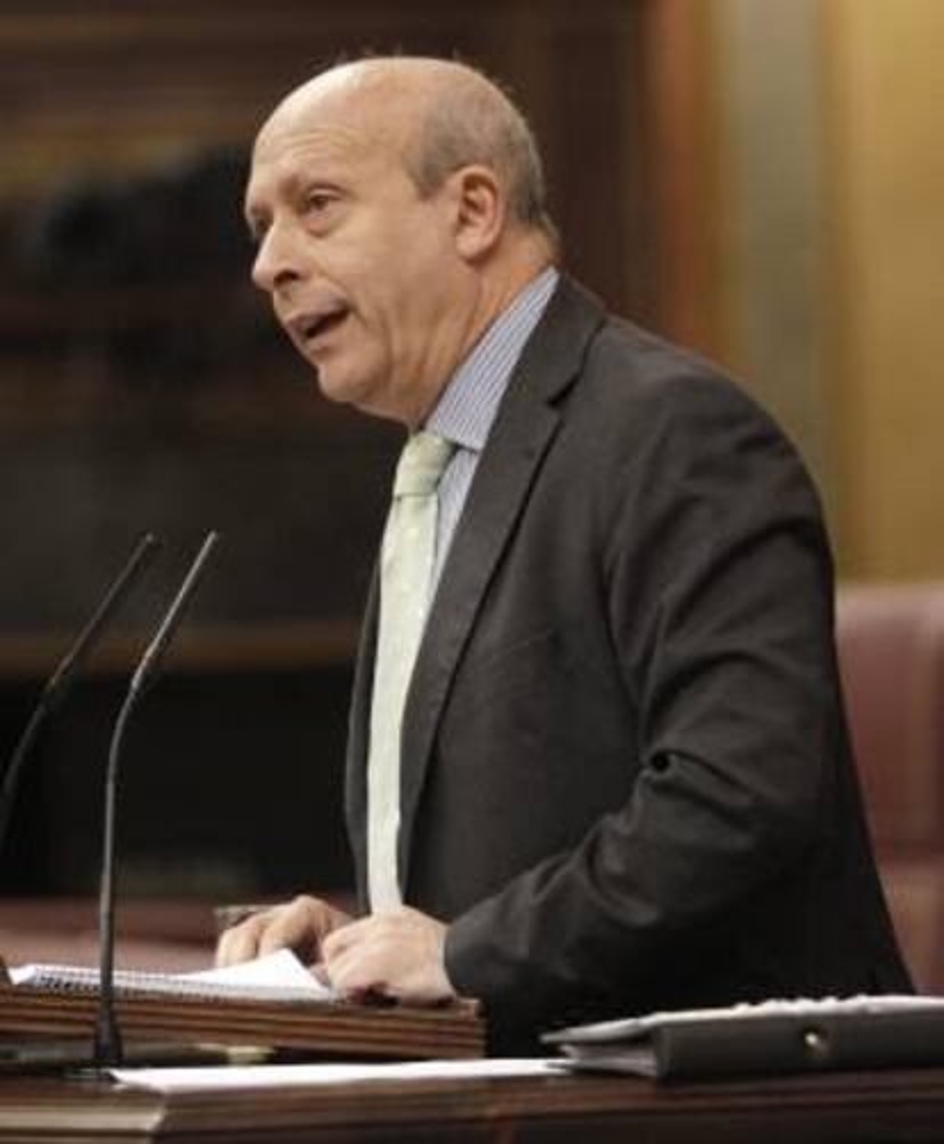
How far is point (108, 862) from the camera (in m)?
4.930
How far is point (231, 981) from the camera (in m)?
5.098
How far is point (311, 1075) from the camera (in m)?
4.512
